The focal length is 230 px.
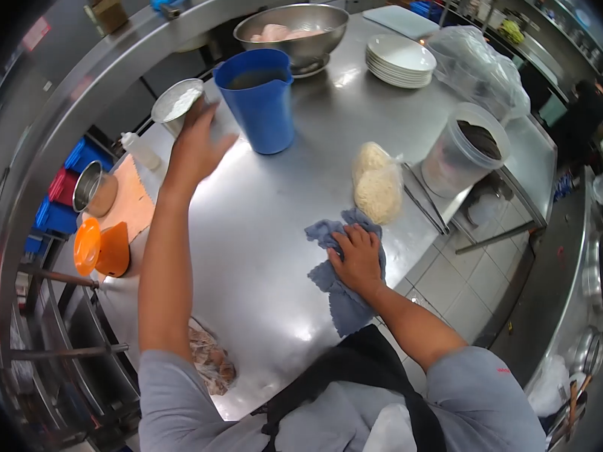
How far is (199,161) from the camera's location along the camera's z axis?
0.291 metres

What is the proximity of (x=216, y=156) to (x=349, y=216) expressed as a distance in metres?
0.351

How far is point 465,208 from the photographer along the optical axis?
1.177 metres

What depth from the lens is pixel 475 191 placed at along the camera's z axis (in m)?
1.107

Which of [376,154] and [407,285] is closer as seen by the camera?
[376,154]

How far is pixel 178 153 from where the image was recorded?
11.32 inches

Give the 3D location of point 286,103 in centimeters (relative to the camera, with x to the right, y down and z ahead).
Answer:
(-3.7, -28.4, 48.3)

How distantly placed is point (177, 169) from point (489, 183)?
146.9cm

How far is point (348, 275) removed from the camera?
480mm

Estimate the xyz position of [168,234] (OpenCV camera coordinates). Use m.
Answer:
(-0.182, 0.011, 0.280)

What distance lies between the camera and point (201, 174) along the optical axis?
30.3 cm

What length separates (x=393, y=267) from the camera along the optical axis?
0.520 meters

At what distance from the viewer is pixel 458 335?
0.932ft

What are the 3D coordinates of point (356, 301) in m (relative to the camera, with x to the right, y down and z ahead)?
(0.120, 0.167, 0.483)

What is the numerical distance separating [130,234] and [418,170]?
2.983 feet

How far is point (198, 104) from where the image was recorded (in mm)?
303

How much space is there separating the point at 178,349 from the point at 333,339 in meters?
0.341

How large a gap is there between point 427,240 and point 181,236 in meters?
0.542

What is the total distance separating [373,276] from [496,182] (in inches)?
46.55
